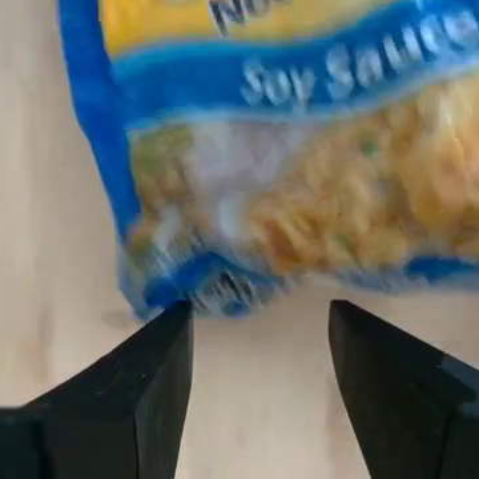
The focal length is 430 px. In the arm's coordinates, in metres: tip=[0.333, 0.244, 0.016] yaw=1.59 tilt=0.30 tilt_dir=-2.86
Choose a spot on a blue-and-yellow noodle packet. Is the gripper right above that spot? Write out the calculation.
Blue-and-yellow noodle packet: pixel (369, 144)
Spot straight below the gripper: (267, 296)
Offset right in the picture ≈ 0.020 m
Offset up in the picture ≈ 0.040 m
Picture right, in the arm's axes = (cos(yaw), sin(yaw)) = (cos(1.59), sin(1.59)) = (-0.019, 1.000)
Picture up, in the arm's axes = (-sin(yaw), cos(yaw)) = (-1.000, -0.019)
Move = offset right · picture right + offset up · picture up = 0.020 · (-0.019, 1.000) + 0.040 · (-1.000, -0.019) = (-0.040, 0.019) m
Goal = tip + move = (0.333, 0.244) + (-0.040, 0.019) = (0.293, 0.263) m
Distance to move = √((-0.040)² + 0.019²) = 0.044 m
Lined up (within 0.02 m)? 0.044 ≥ 0.02, so no
